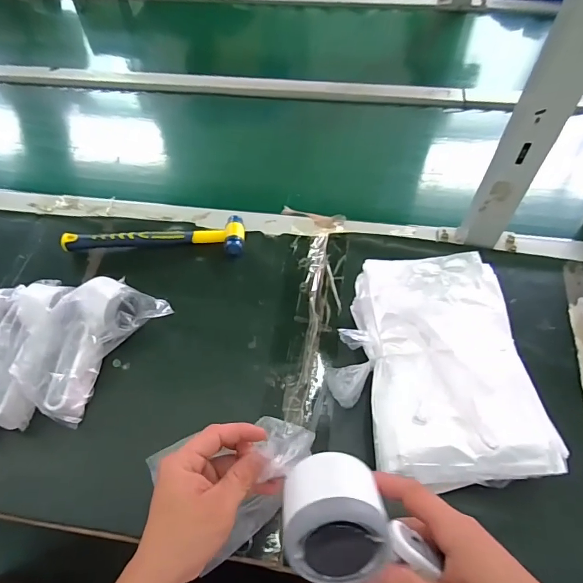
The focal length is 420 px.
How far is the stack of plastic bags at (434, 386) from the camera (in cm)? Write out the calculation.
Edges: (328, 389), (536, 389)
Real size ≈ 21.7 cm
Size in the image = 536 − 328 = 208 px
Depth = focal length × real size / size in the image = 420 × 21.7 / 208 = 43.8 cm
